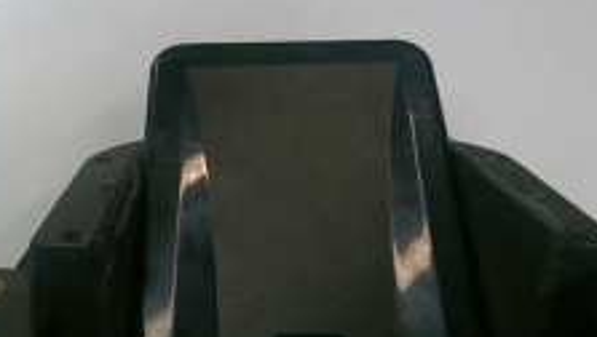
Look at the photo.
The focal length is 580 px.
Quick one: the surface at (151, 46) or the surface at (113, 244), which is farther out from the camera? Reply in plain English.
Looking at the surface at (113, 244) and the surface at (151, 46), the one further back is the surface at (151, 46).

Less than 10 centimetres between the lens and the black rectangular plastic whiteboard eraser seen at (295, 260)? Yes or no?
yes

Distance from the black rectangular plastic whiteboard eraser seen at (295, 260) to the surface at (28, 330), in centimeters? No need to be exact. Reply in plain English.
The 3D distance between the surface at (28, 330) and the black rectangular plastic whiteboard eraser seen at (295, 260) comes to 4 centimetres.

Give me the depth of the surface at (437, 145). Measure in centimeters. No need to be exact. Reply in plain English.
The camera's distance to the surface at (437, 145) comes out to 10 centimetres.

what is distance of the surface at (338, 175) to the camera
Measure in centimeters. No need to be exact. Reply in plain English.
The surface at (338, 175) sits 9 centimetres from the camera.

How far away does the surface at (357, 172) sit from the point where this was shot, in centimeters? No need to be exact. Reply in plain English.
The surface at (357, 172) lies at roughly 9 centimetres from the camera.

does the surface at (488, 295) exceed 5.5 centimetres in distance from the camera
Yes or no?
yes

